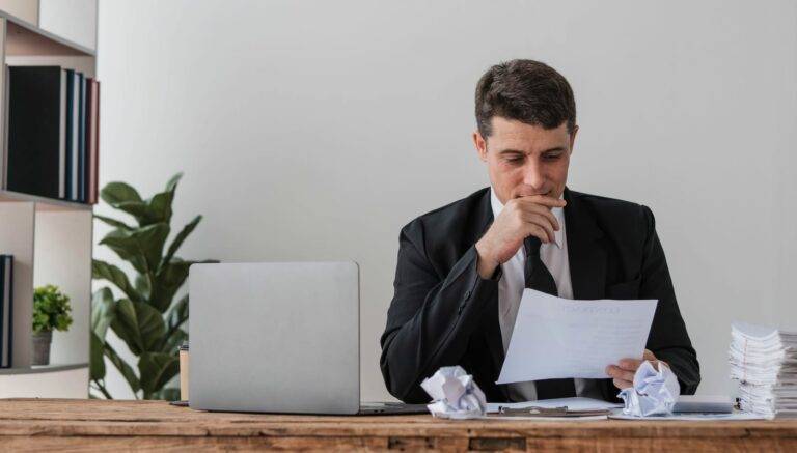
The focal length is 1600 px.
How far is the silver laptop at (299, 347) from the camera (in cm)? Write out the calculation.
Edges: (190, 406), (409, 406)
Physical size ≈ 30.9 cm
Apparent size = 409 - 190 = 219 px
Depth = focal length × physical size / apparent size = 1600 × 30.9 / 219 = 225.8 cm
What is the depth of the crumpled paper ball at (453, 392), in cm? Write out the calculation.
Edges: (424, 391), (482, 391)
Physical size ≈ 7.9 cm
Apparent size = 482 - 424 = 58 px
Depth = focal length × physical size / apparent size = 1600 × 7.9 / 58 = 217.9 cm
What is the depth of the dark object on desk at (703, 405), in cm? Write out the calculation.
Edges: (675, 404), (734, 405)
Physical size ≈ 8.3 cm
Apparent size = √((734 - 675)² + (405 - 404)²) = 59 px
Depth = focal length × physical size / apparent size = 1600 × 8.3 / 59 = 225.1 cm
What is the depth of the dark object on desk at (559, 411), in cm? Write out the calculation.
Edges: (497, 411), (609, 411)
Physical size ≈ 15.3 cm
Apparent size = 609 - 497 = 112 px
Depth = focal length × physical size / apparent size = 1600 × 15.3 / 112 = 218.6 cm
